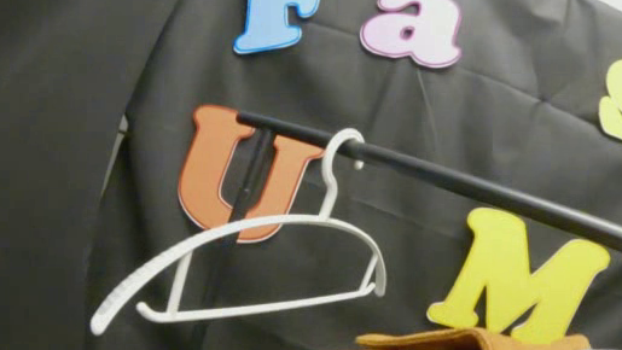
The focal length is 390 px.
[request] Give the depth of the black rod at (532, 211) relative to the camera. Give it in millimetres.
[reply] 227 millimetres.
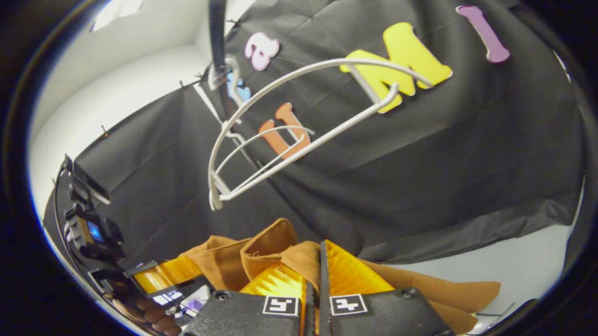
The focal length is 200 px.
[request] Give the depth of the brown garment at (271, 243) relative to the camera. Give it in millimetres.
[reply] 135 millimetres.
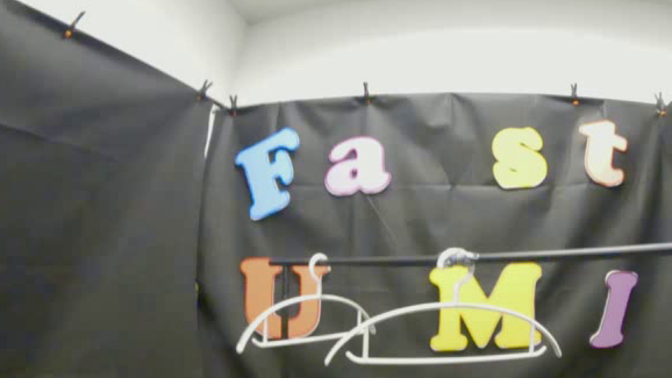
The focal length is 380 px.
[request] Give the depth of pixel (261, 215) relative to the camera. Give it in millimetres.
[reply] 1281 millimetres.
